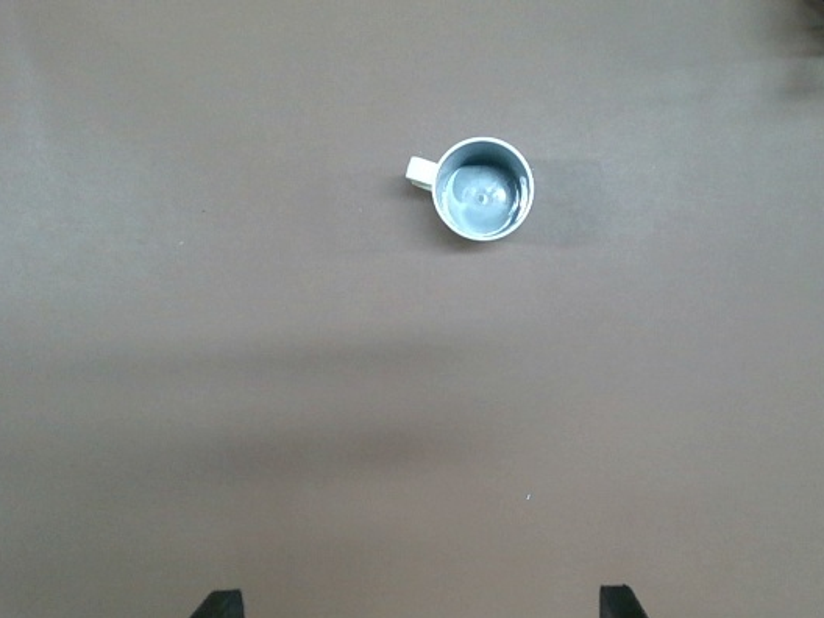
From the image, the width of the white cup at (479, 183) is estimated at 0.09 m.
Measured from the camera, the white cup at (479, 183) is 0.56 m away.
